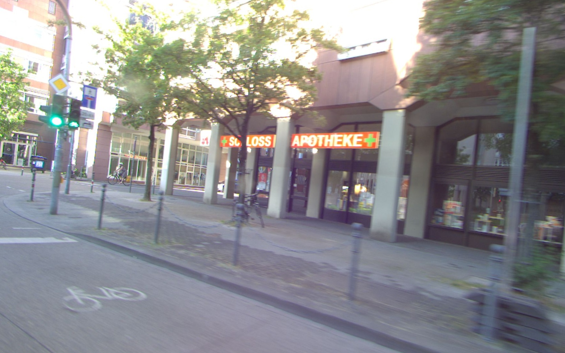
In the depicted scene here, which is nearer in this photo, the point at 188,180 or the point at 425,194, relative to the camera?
the point at 425,194

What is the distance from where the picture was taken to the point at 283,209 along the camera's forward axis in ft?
46.3

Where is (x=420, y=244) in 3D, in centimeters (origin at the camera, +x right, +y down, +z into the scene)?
(461, 220, 1103)

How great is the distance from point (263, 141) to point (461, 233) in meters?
8.73

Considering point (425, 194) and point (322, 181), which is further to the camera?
point (322, 181)

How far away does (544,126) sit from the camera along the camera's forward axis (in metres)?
5.70

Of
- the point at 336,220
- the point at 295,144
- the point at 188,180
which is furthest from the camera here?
the point at 188,180

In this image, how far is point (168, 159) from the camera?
20.8 metres

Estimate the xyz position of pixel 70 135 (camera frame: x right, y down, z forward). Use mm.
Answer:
(-9345, -1717, 14737)

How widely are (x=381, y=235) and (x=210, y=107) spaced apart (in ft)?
22.5

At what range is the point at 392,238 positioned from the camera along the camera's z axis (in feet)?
34.9

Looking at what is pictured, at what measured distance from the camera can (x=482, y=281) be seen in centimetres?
673

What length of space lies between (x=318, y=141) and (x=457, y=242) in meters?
6.18

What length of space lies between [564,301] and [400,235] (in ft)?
23.3

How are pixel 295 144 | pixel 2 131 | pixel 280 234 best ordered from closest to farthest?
pixel 280 234
pixel 295 144
pixel 2 131

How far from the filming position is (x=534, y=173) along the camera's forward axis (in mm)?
5760

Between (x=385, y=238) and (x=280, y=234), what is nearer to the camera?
(x=280, y=234)

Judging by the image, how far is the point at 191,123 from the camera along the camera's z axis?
2153 cm

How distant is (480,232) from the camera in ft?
37.1

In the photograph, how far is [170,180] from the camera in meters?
20.9

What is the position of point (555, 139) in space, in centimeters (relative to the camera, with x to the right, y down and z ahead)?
(433, -57, 532)

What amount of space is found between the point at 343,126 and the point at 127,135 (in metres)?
28.2

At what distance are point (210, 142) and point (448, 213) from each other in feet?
38.7
